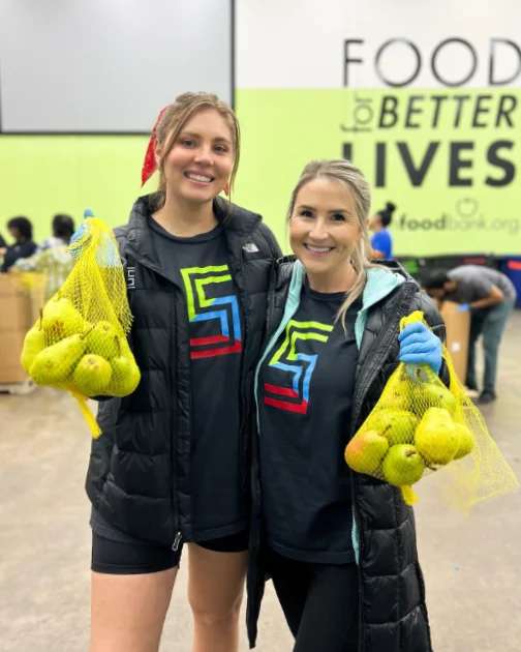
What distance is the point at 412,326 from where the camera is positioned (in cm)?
116

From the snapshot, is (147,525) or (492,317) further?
(492,317)

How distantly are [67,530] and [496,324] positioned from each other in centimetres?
322

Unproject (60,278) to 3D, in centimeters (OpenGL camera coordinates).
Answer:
(-152, 36, -471)

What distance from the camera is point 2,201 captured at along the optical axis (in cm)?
721

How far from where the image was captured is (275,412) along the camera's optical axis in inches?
51.2

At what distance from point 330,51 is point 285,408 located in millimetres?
6939

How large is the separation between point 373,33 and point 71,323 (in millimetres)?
7247

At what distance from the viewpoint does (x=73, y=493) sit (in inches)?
125

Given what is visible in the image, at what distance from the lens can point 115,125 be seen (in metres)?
7.14

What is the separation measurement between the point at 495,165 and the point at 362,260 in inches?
286

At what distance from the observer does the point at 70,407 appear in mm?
4473

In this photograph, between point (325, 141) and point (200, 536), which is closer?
point (200, 536)

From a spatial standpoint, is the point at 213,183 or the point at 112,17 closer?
the point at 213,183

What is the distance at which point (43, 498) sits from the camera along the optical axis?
3.12 metres

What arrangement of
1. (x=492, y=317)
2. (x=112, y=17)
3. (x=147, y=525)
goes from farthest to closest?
(x=112, y=17), (x=492, y=317), (x=147, y=525)

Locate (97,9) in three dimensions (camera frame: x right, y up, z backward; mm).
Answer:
(-1793, 3478, -6844)

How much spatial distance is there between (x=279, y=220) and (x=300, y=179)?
6388mm

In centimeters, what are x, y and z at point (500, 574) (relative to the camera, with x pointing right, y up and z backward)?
(97, -101, -251)

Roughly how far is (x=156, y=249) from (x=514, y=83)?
25.2 feet

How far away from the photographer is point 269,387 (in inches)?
50.9

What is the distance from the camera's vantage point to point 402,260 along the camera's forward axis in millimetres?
7801

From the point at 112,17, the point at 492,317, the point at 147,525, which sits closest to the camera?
the point at 147,525
